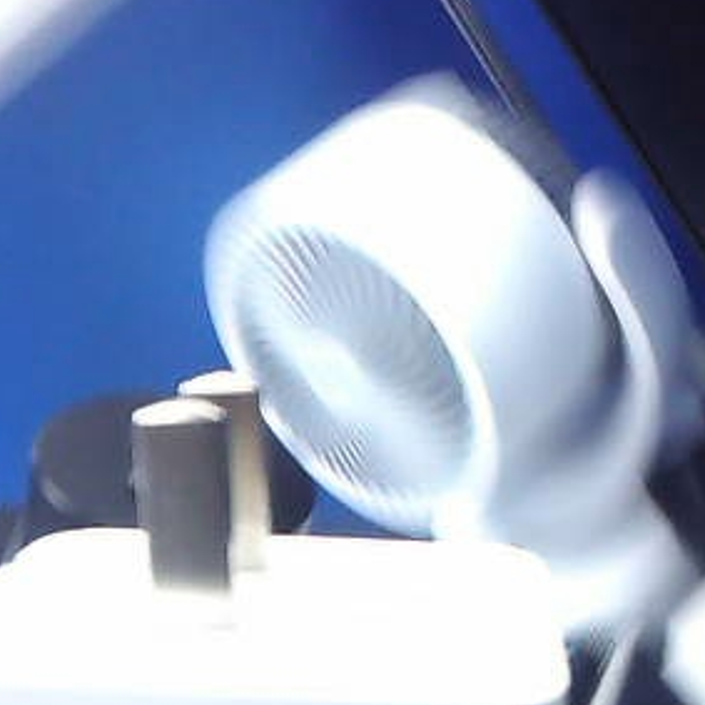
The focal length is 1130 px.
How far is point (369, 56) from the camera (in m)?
0.692
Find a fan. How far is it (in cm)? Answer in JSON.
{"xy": [459, 350], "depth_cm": 51.2}
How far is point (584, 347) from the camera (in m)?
0.567
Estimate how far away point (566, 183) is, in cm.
56.4
